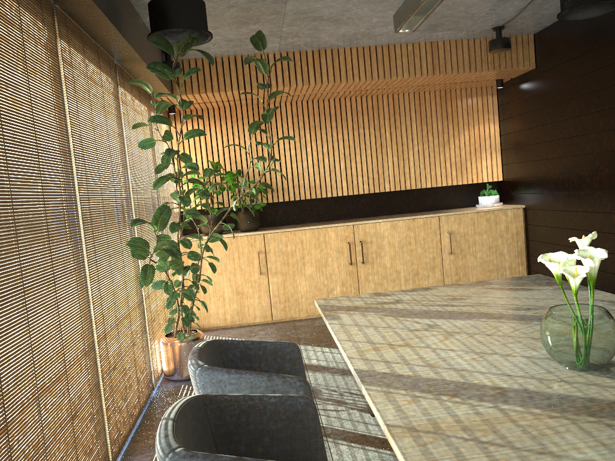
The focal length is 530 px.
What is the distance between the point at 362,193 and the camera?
26.0 feet

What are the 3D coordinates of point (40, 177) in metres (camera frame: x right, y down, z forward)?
(-1.43, -0.28, 2.85)

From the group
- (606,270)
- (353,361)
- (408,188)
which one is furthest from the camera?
(408,188)

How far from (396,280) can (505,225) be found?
174cm

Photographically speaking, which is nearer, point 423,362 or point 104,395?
point 423,362

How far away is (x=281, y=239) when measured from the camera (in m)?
7.26

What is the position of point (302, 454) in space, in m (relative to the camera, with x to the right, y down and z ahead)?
(-0.02, 1.00, 2.38)

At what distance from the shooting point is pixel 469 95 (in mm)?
7992

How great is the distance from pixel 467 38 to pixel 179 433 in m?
6.30

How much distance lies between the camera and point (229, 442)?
2333 millimetres

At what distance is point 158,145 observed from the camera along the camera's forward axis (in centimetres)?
652

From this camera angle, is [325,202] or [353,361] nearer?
[353,361]

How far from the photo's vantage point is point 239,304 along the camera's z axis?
7.26m

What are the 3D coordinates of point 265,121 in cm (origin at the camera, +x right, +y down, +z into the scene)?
(-40, -104, 507)

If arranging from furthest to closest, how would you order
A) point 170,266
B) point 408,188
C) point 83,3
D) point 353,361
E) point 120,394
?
point 408,188 > point 170,266 > point 120,394 > point 83,3 > point 353,361

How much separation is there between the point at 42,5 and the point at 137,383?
9.57 ft

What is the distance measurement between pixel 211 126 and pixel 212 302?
251 centimetres

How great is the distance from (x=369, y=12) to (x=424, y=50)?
1591 millimetres

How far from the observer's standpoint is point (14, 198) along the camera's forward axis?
99.3 inches

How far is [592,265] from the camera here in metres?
2.13

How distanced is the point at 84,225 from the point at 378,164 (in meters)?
5.20

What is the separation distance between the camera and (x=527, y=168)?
7.38 m
